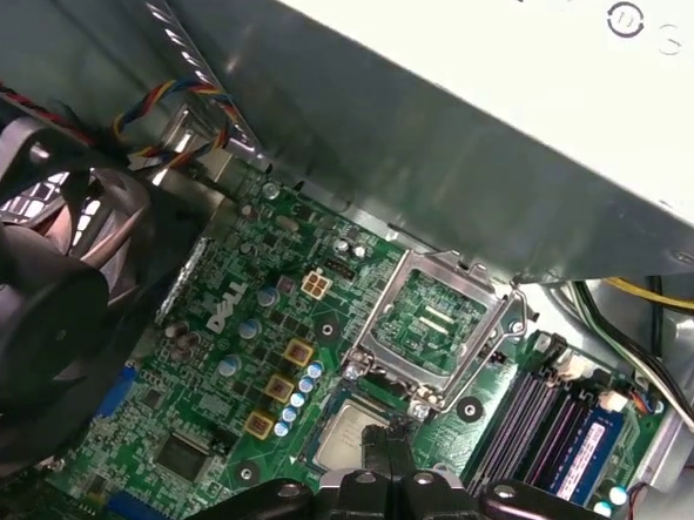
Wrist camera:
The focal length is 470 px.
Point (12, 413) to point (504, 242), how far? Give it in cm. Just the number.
15.9

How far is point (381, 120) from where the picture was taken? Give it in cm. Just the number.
10.8

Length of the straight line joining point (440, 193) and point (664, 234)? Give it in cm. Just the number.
6.2

